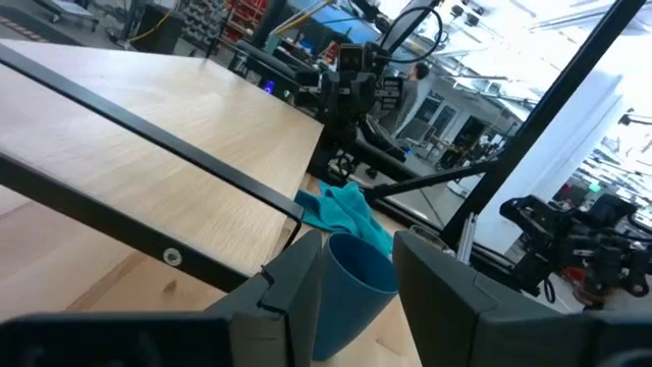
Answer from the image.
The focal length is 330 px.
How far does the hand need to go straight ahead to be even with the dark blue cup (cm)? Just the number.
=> 12.2
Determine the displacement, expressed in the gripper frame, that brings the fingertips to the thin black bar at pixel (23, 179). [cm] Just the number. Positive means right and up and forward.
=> -12.4, +1.6, +1.9
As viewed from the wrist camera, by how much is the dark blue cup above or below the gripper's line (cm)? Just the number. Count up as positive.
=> -12.5
